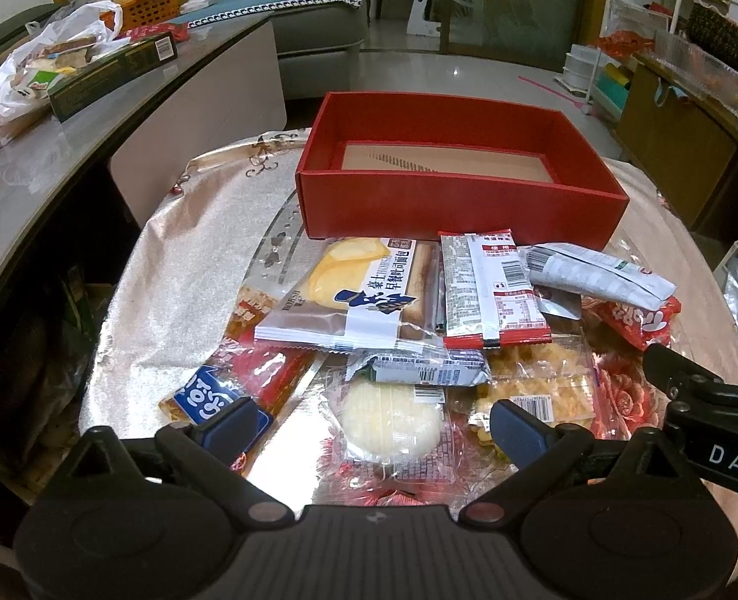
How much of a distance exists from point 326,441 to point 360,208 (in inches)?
6.93

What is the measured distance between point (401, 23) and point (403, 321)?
271.6cm

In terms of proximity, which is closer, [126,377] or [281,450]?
[281,450]

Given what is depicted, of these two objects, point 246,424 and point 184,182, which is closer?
point 246,424

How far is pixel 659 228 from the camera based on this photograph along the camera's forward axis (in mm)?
335

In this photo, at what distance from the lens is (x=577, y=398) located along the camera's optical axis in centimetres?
19.6

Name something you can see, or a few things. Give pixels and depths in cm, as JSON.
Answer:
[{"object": "floral cloth", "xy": [184, 279], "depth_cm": 29.2}, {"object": "white folded bag", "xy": [596, 274], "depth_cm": 21.0}, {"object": "round rice cracker", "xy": [390, 418], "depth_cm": 18.7}, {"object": "red snack bag", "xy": [641, 319], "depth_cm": 23.9}, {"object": "toast bread pack", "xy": [353, 289], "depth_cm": 22.0}, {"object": "long counter", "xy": [100, 120], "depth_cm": 27.2}]

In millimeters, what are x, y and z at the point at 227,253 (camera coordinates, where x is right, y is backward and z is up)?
(-125, -309, 42)

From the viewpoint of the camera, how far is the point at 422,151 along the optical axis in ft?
1.326

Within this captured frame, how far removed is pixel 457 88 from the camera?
3.967ft

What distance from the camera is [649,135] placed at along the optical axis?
0.633 metres

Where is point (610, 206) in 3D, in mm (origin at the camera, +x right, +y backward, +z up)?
(208, -264, 84)

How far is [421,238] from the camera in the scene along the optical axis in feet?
1.019

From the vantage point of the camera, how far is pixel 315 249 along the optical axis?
0.308 meters

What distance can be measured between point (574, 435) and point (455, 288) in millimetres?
154

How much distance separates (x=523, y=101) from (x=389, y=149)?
1.102 m

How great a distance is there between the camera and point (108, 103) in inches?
12.02

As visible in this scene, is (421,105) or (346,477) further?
(421,105)
